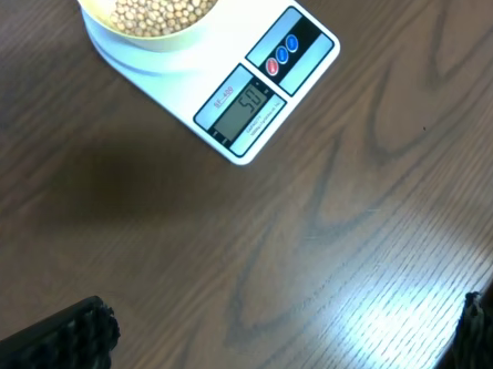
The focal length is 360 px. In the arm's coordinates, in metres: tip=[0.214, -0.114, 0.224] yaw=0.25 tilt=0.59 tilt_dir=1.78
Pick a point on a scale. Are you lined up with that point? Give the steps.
Scale: pixel (253, 96)
Spot straight below the gripper: (278, 267)
Error right in the picture ~ -0.026 m
Error up in the picture ~ 0.152 m
Picture right, in the arm's axes = (cos(yaw), sin(yaw)) = (cos(0.25), sin(0.25)) = (0.969, 0.247)
Picture up, in the arm's axes = (-sin(yaw), cos(yaw)) = (-0.247, 0.969)
Move = error right * picture right + error up * picture up = -0.026 * (0.969, 0.247) + 0.152 * (-0.247, 0.969) = (-0.063, 0.141) m
Target = tip + move = (0.214, -0.114) + (-0.063, 0.141) = (0.151, 0.027) m
Length of the move = sqrt((-0.063)**2 + 0.141**2) = 0.154 m
Lined up (within 0.02 m)? 0.154 >= 0.02, so no
